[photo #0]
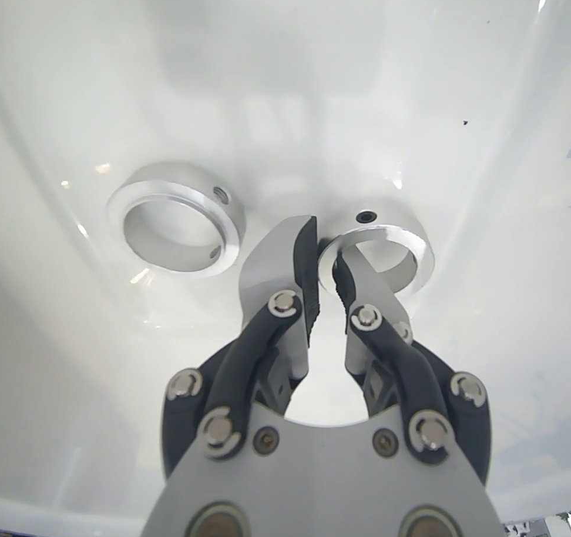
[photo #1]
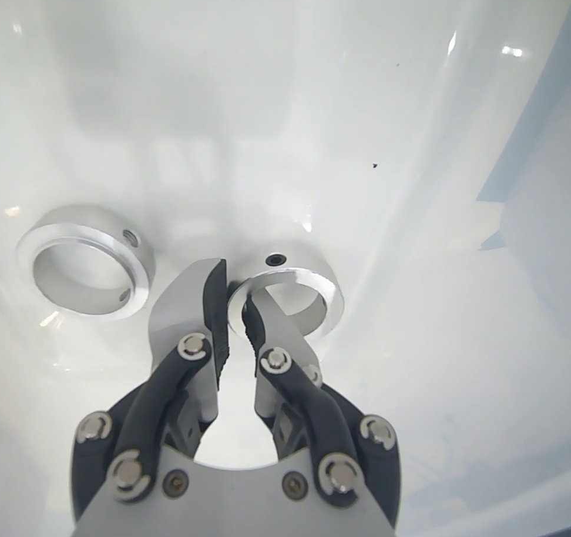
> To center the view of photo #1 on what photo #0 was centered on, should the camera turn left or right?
Left
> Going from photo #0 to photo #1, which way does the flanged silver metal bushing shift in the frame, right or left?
Left
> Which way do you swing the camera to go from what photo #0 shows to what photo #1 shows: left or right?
Right
